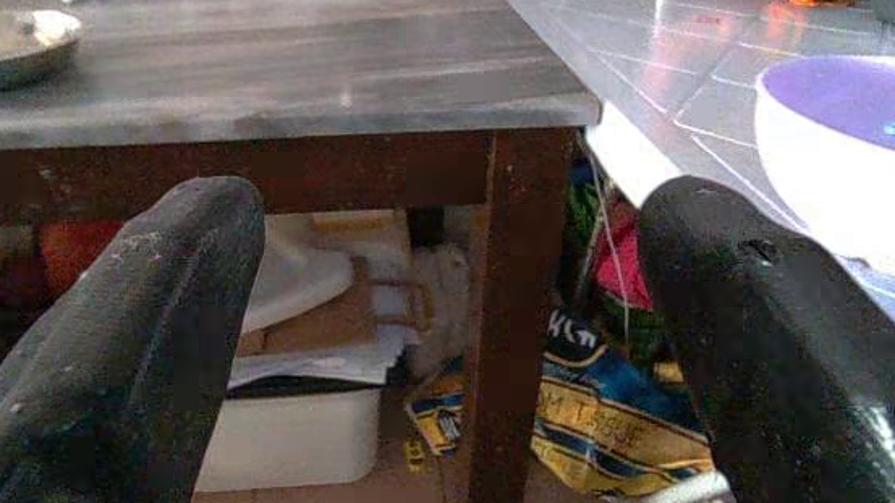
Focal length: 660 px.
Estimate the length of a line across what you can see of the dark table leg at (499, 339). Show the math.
Actual size ≈ 5.9 cm
Edges: (470, 335), (542, 346)
Size in the image = √((542 − 470)² + (346 − 335)²) = 73 px
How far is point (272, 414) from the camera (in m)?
0.829
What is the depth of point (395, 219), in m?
1.015
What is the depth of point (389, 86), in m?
0.446
